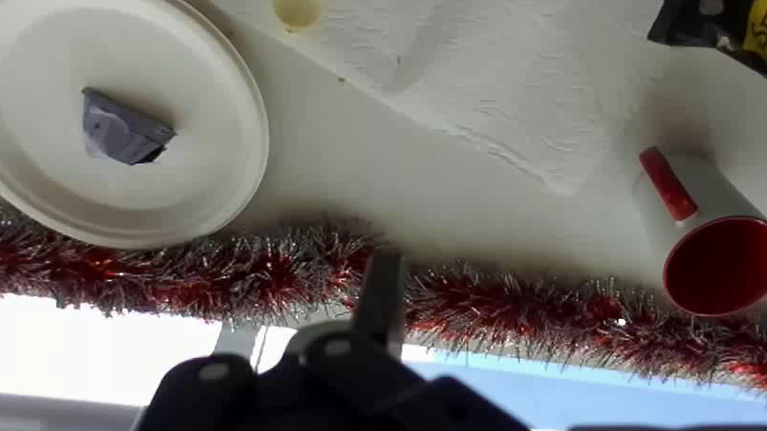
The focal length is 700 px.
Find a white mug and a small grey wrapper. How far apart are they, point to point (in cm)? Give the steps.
White mug: at (705, 189), depth ~ 50.8 cm
Small grey wrapper: at (123, 126), depth ~ 51.4 cm
Gap across the image ~ 42.9 cm
Depth gap = 51.4 - 50.8 = 0.6 cm
Straight-line distance = sqrt(gap across the image**2 + depth gap**2) = sqrt(42.9**2 + 0.6**2) = 42.9 cm
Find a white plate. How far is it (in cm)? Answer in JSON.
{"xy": [20, 61], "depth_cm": 50.1}
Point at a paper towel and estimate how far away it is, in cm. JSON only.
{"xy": [514, 17], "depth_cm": 50.0}
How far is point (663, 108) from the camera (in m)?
0.546
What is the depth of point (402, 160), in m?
0.560
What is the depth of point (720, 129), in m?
0.558
